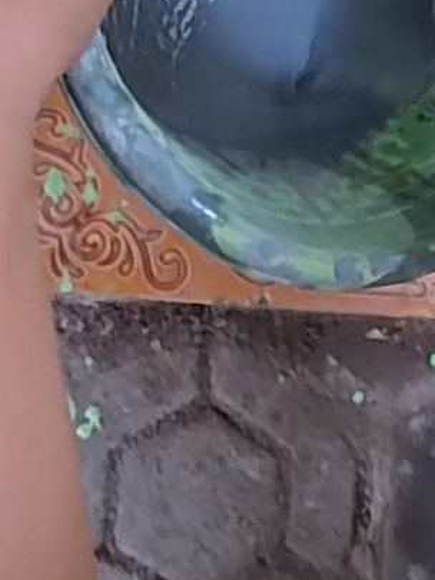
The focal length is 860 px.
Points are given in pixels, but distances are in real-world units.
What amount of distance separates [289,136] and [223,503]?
0.219 meters

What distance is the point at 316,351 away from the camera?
1.707ft

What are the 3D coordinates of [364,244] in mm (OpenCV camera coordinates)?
(57, -18, 334)

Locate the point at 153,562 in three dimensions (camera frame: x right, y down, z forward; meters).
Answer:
(-0.035, 0.154, 0.535)

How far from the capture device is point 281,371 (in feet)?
1.708

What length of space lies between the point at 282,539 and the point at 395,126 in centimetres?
25.6

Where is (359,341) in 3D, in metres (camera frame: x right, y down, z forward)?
(0.085, 0.030, 0.521)

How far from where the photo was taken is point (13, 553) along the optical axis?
0.798ft

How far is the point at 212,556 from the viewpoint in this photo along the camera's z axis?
0.531 meters

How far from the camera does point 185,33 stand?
44.5 cm

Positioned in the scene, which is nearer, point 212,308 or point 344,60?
point 344,60

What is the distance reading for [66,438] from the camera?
10.40 inches

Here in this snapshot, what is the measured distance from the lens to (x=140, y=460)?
1.734ft

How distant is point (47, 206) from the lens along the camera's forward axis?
1.604 ft

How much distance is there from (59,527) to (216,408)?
0.273 metres

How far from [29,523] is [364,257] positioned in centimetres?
15.1

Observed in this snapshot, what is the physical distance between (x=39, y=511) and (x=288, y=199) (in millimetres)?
172

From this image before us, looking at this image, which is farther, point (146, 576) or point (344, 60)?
point (146, 576)

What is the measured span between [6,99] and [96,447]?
1.069ft

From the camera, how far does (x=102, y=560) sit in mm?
535
